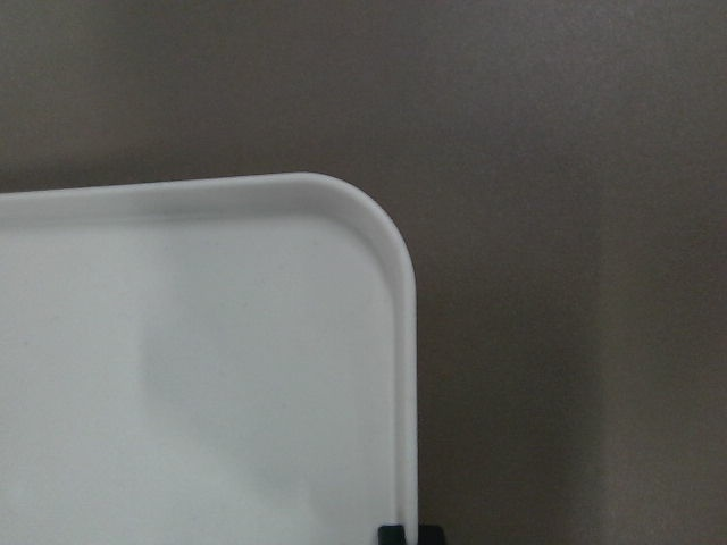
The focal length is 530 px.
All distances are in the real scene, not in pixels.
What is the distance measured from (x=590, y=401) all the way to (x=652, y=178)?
0.262 feet

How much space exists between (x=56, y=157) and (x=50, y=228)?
0.107 feet

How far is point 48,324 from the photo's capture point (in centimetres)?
20.3

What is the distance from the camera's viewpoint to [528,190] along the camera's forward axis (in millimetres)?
186

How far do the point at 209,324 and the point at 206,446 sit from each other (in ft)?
0.146

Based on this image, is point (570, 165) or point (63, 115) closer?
point (570, 165)

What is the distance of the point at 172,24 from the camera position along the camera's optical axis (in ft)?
0.682

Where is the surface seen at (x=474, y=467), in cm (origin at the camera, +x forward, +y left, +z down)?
(19.0, -4.0, 7.1)

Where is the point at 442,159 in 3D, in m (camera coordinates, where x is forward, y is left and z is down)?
(0.191, -0.028, -0.041)

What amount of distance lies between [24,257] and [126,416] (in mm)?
76

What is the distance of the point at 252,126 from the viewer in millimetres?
203

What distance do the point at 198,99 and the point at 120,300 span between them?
8.4 centimetres

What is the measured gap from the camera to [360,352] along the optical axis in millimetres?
186

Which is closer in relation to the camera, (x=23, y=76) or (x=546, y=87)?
(x=546, y=87)

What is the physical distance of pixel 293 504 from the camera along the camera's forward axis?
0.184 metres

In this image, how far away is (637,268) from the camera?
0.181m

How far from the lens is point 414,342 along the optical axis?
0.596 feet

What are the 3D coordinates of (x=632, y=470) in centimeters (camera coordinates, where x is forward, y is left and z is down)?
(18.2, -9.3, 6.9)

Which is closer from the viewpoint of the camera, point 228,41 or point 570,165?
point 570,165

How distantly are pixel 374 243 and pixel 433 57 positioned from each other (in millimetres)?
72

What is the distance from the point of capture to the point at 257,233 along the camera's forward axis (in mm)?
195
